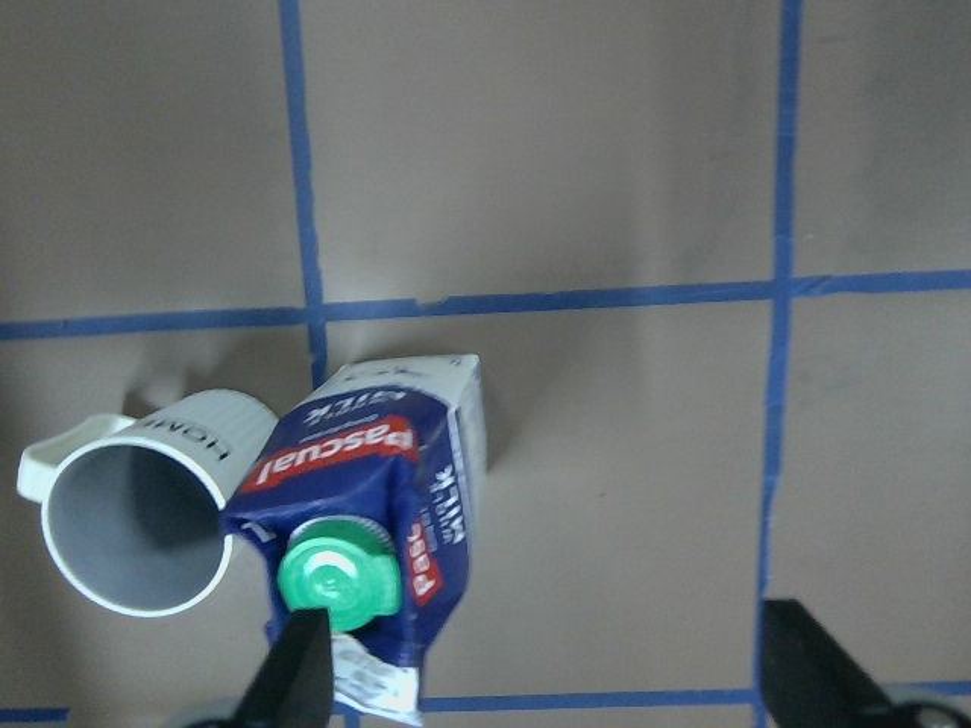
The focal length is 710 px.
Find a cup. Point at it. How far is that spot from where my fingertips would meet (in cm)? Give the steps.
Where the fingertips would meet: at (540, 618), depth ~ 16.0 cm
Cup: at (129, 492), depth ~ 35.3 cm
Forward = object depth - fingertip depth = 35.3 - 16.0 = 19.3 cm
Right of the fingertips ~ -19.1 cm
Down from the fingertips ~ 0.7 cm
Straight-line distance = sqrt(forward**2 + right**2 + down**2) = sqrt(19.3**2 + (-19.1)**2 + 0.7**2) = 27.2 cm
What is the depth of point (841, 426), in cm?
37.8
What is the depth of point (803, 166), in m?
0.35
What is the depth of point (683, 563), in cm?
39.7
